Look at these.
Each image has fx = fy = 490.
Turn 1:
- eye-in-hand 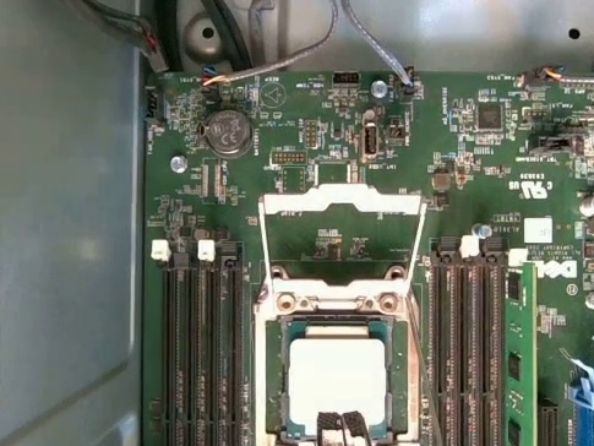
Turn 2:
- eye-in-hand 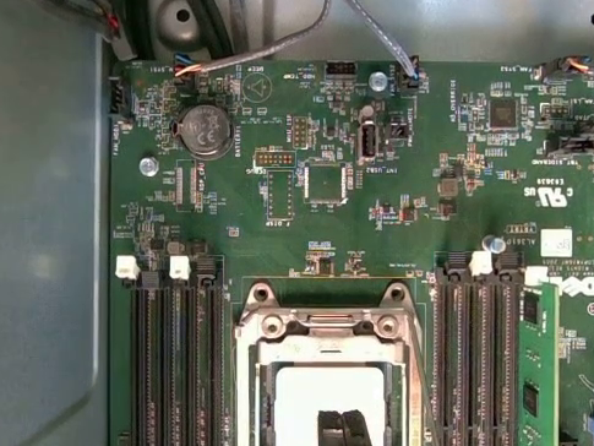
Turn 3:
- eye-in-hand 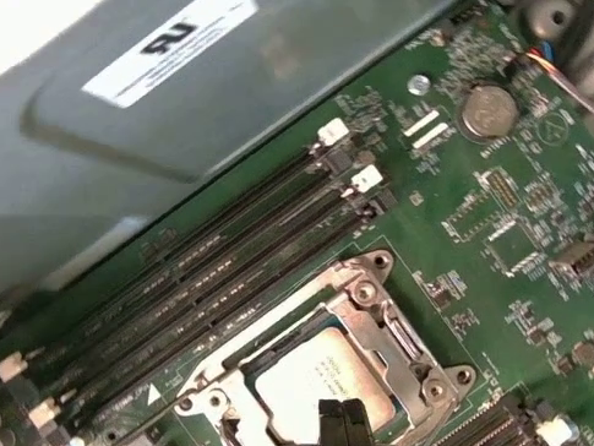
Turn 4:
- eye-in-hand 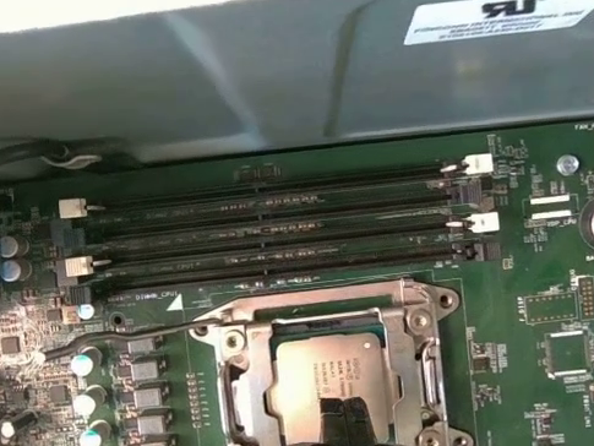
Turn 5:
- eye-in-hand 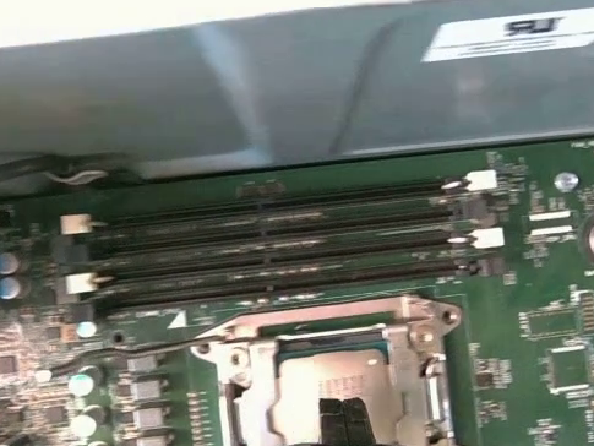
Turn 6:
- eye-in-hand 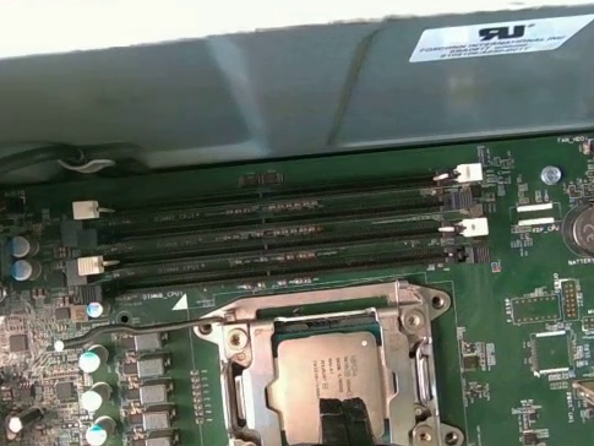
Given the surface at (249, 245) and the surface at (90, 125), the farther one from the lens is the surface at (249, 245).
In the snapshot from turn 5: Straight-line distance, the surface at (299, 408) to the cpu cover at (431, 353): 5.3cm.
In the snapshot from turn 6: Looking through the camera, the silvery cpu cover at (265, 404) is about 18.5cm away.
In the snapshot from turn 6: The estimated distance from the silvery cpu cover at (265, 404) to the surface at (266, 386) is 0.7cm.
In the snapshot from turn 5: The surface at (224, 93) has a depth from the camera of 10.1cm.
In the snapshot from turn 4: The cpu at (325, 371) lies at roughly 17.6cm from the camera.
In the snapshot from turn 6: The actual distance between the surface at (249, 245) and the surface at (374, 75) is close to 10.3cm.
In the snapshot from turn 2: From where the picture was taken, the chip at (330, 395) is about 18.9cm away.
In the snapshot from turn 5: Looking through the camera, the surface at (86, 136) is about 13.2cm away.
